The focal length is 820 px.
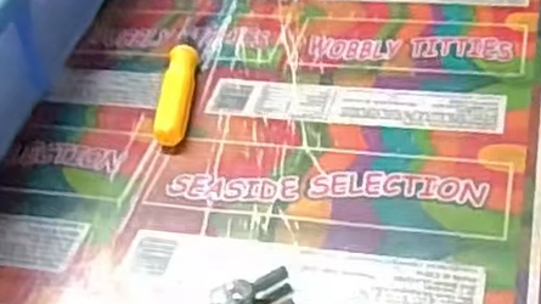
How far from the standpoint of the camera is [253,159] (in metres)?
0.400

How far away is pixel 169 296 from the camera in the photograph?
0.338m

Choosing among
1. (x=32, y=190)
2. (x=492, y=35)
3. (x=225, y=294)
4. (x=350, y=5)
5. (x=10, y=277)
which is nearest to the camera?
(x=225, y=294)

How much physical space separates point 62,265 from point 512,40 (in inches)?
10.23

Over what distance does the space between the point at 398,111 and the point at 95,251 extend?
0.530 ft

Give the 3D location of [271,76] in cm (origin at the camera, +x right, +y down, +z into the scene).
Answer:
(0.1, -4.2, 45.0)

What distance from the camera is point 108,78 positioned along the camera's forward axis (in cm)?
46.8

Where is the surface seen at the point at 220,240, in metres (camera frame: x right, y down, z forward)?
(-0.022, 0.039, 0.362)

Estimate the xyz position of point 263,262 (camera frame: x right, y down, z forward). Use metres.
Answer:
(-0.003, 0.046, 0.343)

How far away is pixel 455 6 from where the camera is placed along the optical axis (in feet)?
1.553

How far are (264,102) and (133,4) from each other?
5.39 inches

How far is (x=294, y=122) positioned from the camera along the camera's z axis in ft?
1.368

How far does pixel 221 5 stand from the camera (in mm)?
511

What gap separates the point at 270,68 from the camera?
0.455m

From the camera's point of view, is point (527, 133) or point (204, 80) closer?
point (527, 133)

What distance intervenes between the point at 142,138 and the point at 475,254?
0.182 metres

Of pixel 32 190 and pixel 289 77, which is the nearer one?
pixel 32 190

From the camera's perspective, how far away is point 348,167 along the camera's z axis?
0.386 m

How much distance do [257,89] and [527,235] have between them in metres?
0.169

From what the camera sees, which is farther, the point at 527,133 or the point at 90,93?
the point at 90,93

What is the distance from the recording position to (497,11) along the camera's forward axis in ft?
1.525

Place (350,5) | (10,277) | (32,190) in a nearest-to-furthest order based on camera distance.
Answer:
(10,277) < (32,190) < (350,5)

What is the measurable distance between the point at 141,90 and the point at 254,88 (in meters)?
0.063
